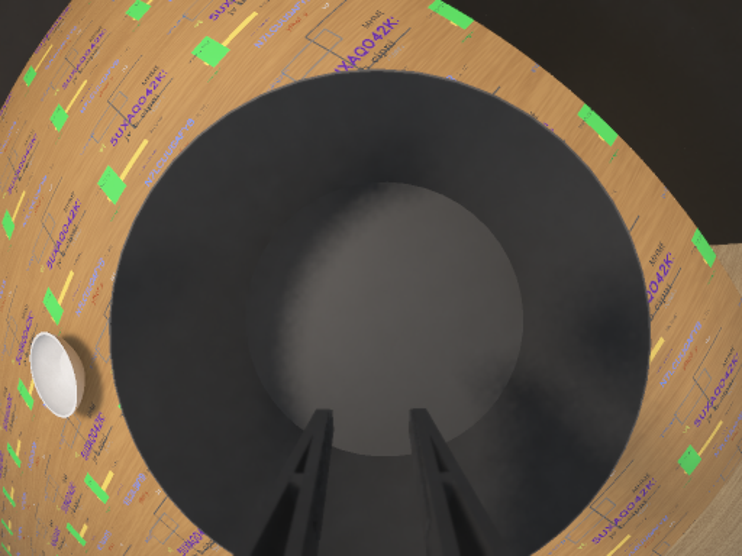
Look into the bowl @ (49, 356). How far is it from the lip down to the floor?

approx. 0.029 m

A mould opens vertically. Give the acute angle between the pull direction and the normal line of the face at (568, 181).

approx. 88 deg

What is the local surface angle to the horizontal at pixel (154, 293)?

approx. 87 deg

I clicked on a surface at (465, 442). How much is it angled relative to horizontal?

approx. 81 deg

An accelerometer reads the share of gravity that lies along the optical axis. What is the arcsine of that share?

approx. 85 deg

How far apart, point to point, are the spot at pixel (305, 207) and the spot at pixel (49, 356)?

approx. 0.324 m

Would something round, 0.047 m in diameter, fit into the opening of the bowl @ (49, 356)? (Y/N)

Y

